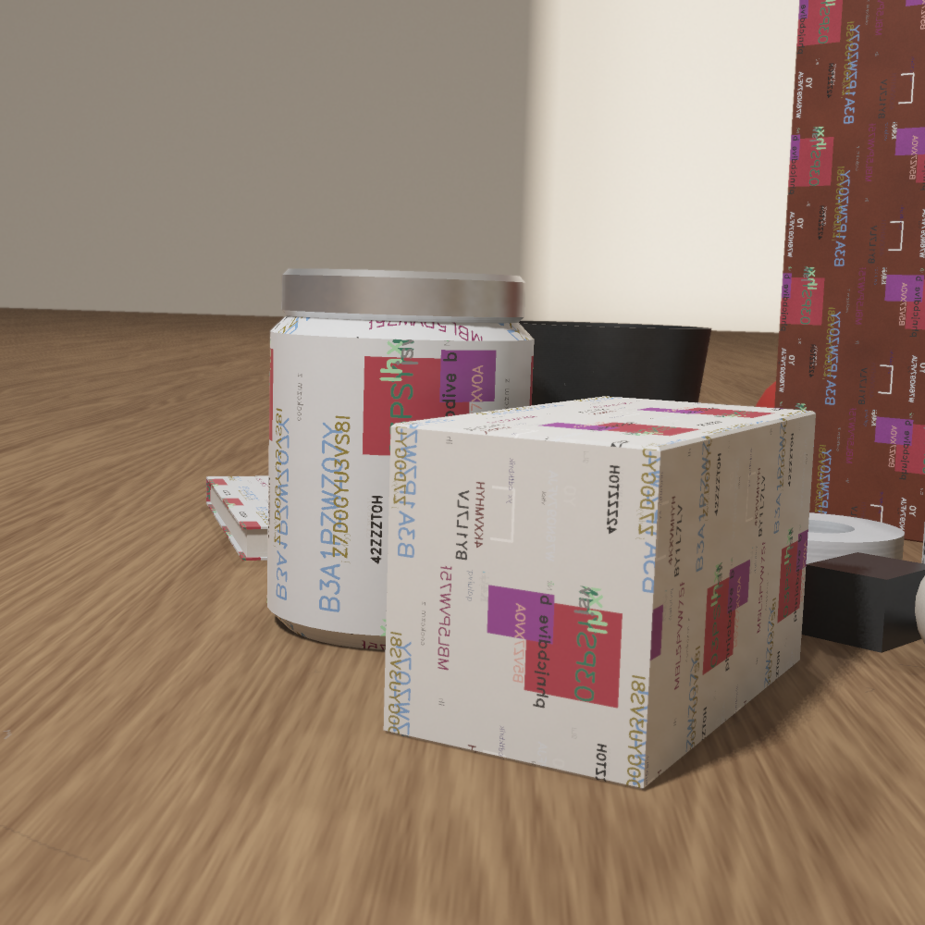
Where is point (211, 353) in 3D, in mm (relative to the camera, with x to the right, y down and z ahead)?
(-406, -176, 2136)

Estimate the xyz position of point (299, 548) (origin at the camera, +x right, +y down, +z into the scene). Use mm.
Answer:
(-50, 27, 407)

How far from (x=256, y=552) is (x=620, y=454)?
0.273 metres

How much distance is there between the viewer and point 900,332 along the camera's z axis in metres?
0.618

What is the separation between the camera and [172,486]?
72.2 cm

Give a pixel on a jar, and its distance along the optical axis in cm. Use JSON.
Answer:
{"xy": [345, 413], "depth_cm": 39.3}

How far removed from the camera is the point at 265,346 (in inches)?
97.03

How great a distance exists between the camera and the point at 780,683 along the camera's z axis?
1.258ft

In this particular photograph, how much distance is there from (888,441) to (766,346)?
2.799 metres

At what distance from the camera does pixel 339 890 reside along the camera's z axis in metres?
0.242

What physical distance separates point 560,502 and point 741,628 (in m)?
0.080

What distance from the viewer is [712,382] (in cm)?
179.4

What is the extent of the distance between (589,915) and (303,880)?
53 mm

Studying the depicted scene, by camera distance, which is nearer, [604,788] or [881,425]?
[604,788]

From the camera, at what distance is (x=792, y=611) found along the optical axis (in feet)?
1.290

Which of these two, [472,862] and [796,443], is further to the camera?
[796,443]

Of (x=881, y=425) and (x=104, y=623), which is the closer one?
(x=104, y=623)

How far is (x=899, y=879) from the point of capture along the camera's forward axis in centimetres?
25.5
